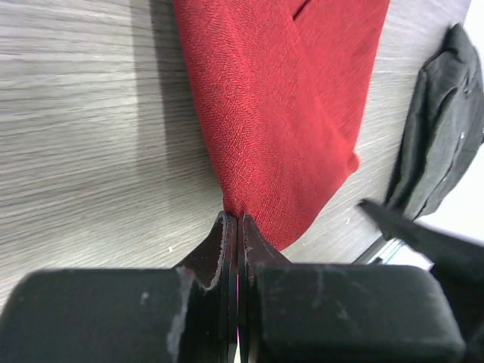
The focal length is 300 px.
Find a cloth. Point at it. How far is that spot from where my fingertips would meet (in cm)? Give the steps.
Where the fingertips would meet: at (236, 219), depth ~ 14.9 cm
Cloth: at (444, 125), depth ~ 44.2 cm
Ahead = object depth - fingertip depth = 44.2 - 14.9 = 29.3 cm
Right of the fingertips ~ 30.7 cm
Down from the fingertips ~ -10.6 cm
Total distance = sqrt(ahead**2 + right**2 + down**2) = sqrt(29.3**2 + 30.7**2 + (-10.6)**2) = 43.7 cm
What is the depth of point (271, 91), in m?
0.196
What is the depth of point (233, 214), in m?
0.141
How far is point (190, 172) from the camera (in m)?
0.178
